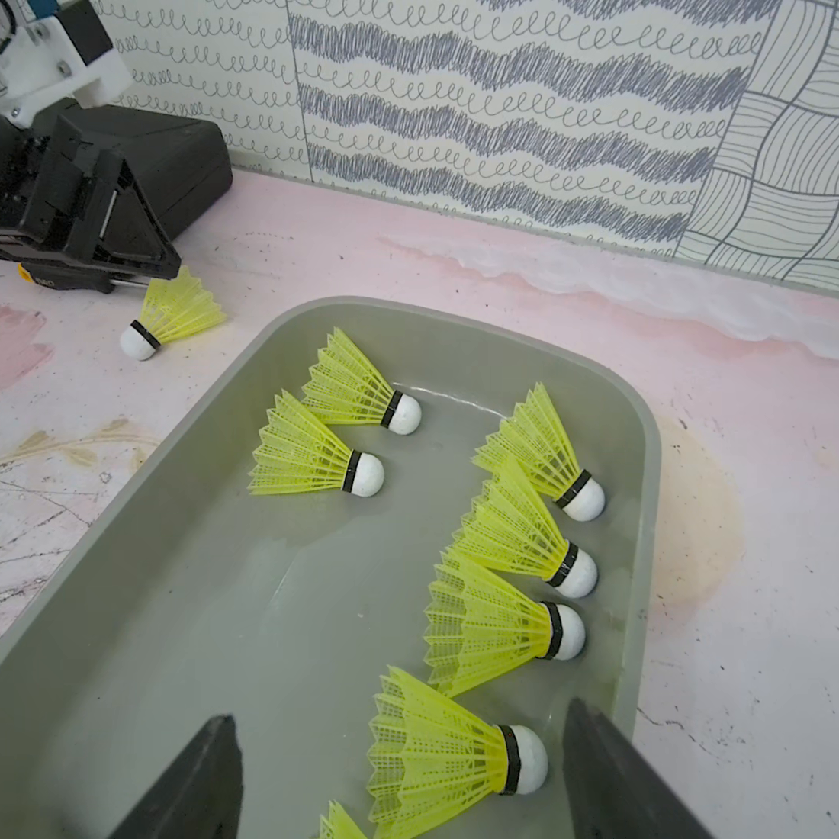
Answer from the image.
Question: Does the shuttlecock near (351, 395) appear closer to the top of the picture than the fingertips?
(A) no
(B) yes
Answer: (B) yes

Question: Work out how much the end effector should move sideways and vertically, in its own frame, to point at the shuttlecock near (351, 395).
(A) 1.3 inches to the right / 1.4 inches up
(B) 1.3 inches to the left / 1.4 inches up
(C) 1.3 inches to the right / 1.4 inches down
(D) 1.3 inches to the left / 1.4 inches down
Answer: (D) 1.3 inches to the left / 1.4 inches down

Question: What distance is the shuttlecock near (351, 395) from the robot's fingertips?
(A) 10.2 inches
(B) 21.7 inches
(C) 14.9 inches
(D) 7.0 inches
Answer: (A) 10.2 inches

